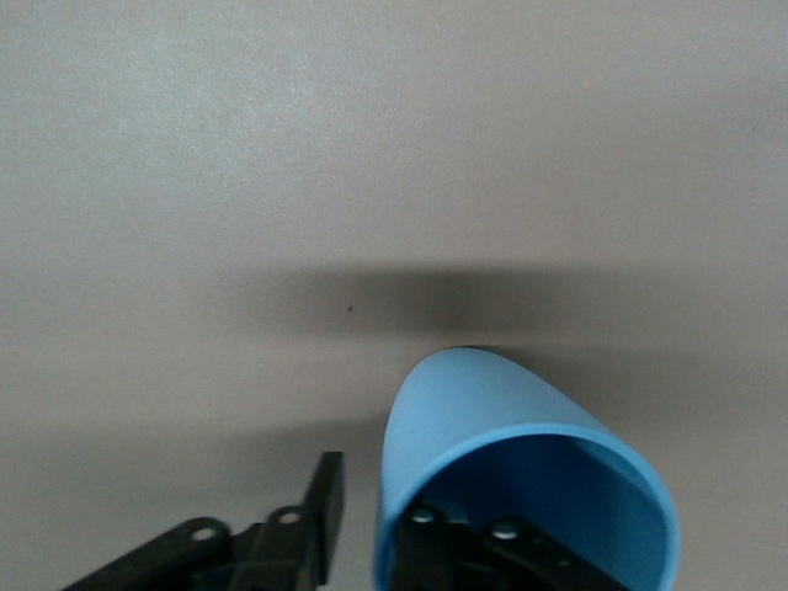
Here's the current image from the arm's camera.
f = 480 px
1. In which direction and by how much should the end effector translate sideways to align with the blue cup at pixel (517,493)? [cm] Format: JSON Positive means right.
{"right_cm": 6.1}
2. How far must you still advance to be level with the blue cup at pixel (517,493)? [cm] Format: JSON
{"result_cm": 3.3}
